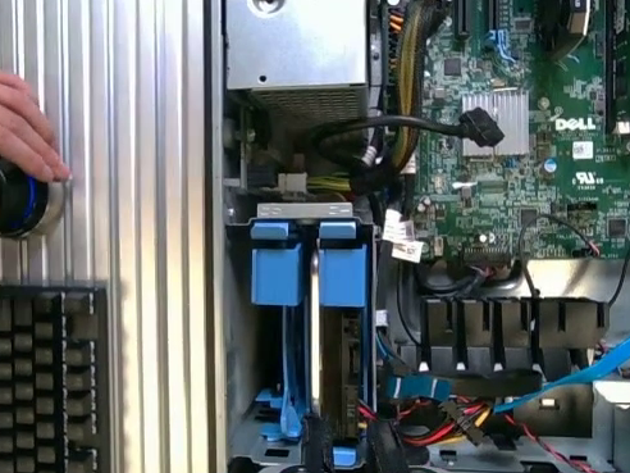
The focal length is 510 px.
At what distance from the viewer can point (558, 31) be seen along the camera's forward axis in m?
0.300

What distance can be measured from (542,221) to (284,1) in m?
0.235

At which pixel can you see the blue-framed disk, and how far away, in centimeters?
(341, 280), 23.2 centimeters

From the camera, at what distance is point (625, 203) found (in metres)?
0.348

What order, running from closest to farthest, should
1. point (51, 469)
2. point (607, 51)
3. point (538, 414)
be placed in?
point (538, 414), point (607, 51), point (51, 469)

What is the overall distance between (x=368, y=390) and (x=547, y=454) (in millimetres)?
119

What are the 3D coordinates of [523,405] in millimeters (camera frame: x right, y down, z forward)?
(115, 94, 277)

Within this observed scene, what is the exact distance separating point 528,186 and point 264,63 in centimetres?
21.9

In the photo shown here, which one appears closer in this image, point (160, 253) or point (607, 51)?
point (607, 51)

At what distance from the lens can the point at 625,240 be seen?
0.348 metres

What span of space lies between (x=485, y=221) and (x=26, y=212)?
0.349 m

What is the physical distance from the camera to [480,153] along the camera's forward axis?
35.0 cm

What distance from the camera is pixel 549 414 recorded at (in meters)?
0.276

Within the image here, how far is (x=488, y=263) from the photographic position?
35.4cm

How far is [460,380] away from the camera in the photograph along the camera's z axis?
0.676 feet

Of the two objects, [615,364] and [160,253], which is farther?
[160,253]

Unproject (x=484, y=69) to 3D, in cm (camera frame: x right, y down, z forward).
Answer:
(12.0, -11.7, 35.7)

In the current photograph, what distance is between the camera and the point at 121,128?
1.356 feet
